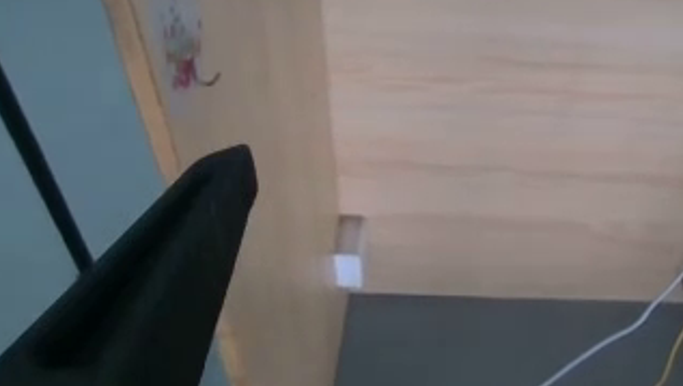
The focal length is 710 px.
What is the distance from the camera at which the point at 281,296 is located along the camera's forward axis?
0.742 meters

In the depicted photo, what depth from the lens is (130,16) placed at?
0.368 metres

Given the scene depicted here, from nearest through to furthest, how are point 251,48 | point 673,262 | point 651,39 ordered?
point 251,48 < point 651,39 < point 673,262

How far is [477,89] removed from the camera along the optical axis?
93.1cm

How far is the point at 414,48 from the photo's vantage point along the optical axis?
89.7 centimetres

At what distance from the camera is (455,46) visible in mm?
889

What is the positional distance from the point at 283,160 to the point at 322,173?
222 millimetres

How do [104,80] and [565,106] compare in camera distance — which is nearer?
[565,106]

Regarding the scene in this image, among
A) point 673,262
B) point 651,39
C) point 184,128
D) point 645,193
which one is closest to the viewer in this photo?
point 184,128

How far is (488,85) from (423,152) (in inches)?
5.93

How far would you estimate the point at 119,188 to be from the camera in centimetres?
161.1

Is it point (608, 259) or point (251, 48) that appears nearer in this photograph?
point (251, 48)

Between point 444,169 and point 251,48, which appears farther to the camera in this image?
point 444,169

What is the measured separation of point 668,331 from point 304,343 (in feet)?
2.188

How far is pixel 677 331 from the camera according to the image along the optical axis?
114.8cm

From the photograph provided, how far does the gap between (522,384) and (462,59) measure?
1.816ft

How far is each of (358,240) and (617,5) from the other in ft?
1.703

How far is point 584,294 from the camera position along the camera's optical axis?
1222mm

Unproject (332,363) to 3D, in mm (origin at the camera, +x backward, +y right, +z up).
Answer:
(-1124, -9, -269)

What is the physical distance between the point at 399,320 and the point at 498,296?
187 millimetres

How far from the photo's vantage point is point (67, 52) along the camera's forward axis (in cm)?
190.0

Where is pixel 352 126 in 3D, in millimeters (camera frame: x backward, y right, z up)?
(-1004, 19, 91)

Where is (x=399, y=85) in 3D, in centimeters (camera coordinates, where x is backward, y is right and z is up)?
(-94.2, 7.9, 14.1)
